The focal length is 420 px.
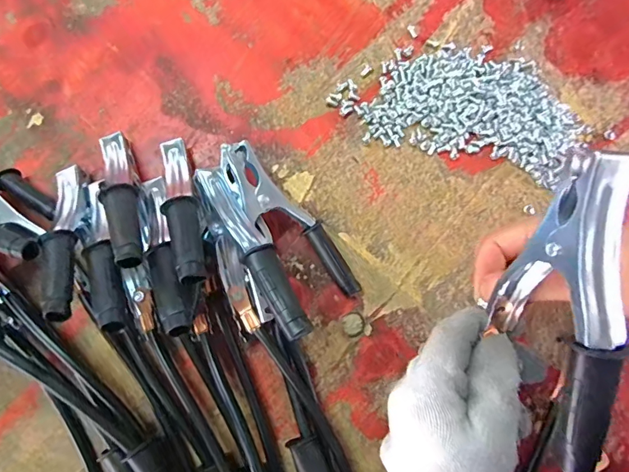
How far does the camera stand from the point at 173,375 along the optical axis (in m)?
0.30

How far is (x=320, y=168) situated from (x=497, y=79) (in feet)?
0.56

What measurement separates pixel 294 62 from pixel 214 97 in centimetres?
7.9

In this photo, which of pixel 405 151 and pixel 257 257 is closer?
pixel 257 257

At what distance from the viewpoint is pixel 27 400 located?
315mm

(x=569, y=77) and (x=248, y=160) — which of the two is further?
(x=569, y=77)

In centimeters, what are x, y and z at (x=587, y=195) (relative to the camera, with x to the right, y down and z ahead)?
(11.6, -1.8, 19.0)

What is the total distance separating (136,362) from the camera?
1.007 feet

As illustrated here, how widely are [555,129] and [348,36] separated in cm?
19.3

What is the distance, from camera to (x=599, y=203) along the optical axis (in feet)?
0.62

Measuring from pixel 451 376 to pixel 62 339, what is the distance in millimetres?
290

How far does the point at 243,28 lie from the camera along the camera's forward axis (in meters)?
0.37

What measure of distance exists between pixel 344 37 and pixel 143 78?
0.18 metres

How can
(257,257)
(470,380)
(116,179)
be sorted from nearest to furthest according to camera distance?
1. (470,380)
2. (257,257)
3. (116,179)

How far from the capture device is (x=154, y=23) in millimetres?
370

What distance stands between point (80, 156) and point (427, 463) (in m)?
0.34

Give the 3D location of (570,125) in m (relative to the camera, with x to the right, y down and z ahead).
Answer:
(0.213, -0.093, 0.373)

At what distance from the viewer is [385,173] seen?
36.0 centimetres

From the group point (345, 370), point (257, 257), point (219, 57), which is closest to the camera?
point (257, 257)

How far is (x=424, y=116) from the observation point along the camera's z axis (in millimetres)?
364

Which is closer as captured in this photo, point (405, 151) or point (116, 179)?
point (116, 179)

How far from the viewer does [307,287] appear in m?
0.34

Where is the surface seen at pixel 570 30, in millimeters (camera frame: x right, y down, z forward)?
(224, -182, 391)
